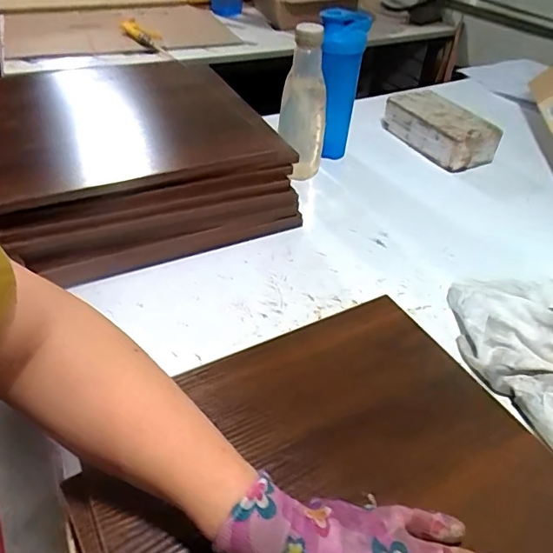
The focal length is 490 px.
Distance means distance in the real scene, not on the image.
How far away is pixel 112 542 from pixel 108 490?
42mm

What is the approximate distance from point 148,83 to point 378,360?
4.386 ft

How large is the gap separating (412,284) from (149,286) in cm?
33.1

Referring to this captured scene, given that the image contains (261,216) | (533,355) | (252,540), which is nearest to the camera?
(252,540)

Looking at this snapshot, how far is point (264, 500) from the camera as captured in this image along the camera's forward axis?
313 mm

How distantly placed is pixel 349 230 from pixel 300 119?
207mm

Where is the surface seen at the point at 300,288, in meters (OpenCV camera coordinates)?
(0.030, 0.015, 0.613)

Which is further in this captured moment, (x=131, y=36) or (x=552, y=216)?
(x=131, y=36)

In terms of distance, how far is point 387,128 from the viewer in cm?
106.1

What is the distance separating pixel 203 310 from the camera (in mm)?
576

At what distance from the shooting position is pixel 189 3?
236.4 centimetres

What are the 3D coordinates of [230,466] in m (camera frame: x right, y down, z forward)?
(-0.029, 0.121, 0.312)

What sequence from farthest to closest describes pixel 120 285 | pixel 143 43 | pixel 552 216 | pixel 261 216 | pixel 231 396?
pixel 143 43
pixel 552 216
pixel 261 216
pixel 120 285
pixel 231 396

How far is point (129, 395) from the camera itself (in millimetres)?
309

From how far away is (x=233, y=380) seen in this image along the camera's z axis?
18.48 inches

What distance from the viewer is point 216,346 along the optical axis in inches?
20.99

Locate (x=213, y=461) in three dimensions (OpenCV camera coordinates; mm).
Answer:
(-40, 117, 311)

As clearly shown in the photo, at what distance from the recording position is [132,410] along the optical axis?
0.31m

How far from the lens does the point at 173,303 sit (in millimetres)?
583

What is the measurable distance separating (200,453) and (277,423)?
0.14 m

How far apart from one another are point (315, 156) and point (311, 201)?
90mm

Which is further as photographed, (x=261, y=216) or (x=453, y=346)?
(x=261, y=216)

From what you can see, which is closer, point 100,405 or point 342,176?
point 100,405
